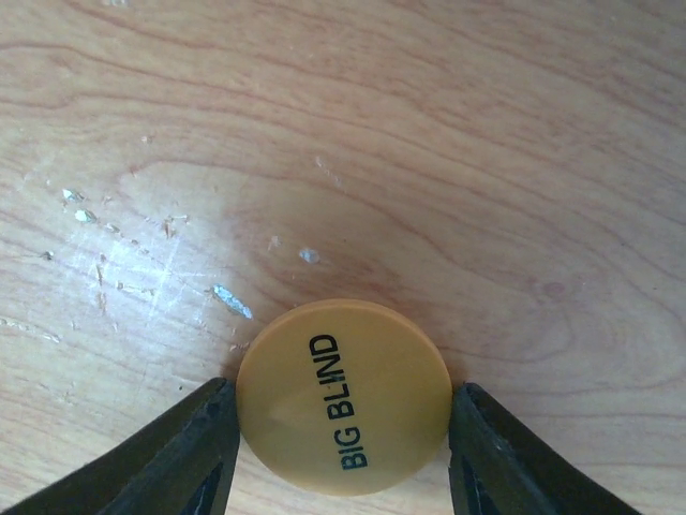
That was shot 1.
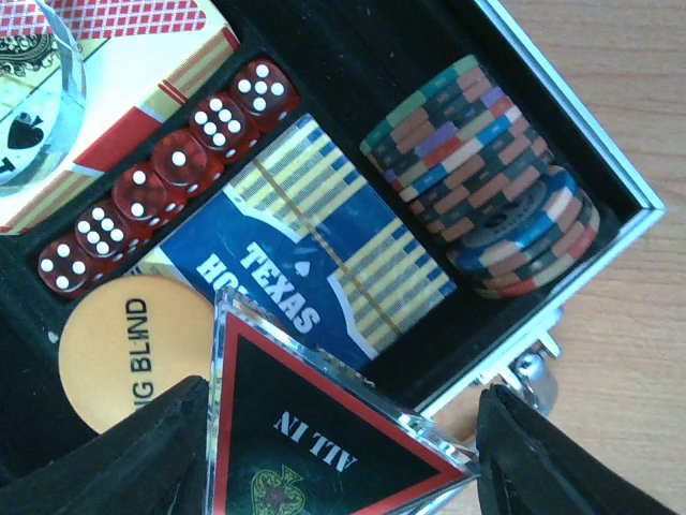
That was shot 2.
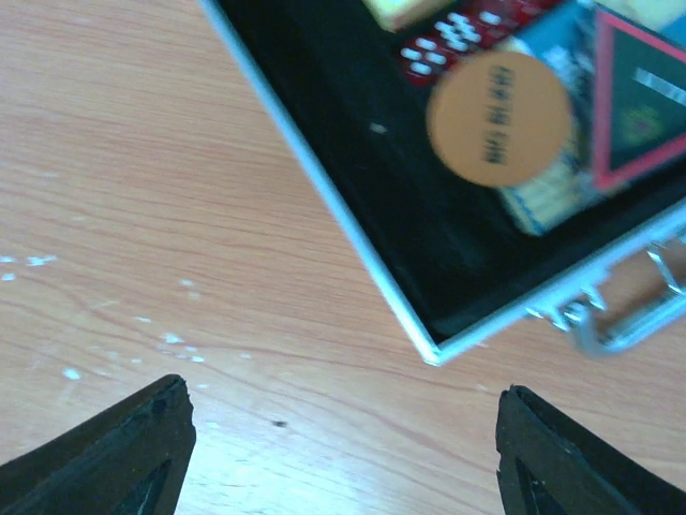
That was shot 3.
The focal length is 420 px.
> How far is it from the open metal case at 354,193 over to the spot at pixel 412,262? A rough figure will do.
4cm
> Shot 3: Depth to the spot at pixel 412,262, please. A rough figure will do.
17cm
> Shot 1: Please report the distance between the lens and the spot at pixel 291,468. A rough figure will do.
9cm
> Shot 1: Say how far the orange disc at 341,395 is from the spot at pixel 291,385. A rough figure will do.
1cm
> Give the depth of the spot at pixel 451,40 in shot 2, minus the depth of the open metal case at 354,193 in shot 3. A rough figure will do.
-5cm
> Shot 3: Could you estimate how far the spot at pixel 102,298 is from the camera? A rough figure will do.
20cm
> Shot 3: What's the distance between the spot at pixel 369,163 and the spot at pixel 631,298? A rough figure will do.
12cm
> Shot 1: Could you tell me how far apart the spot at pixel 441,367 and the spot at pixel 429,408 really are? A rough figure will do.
1cm
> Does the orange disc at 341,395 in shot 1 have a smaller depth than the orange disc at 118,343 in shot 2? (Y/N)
Y
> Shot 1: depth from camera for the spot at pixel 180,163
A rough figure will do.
8cm
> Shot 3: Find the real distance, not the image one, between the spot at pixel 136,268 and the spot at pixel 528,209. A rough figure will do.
18cm
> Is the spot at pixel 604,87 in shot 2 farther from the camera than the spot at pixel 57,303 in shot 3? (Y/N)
N
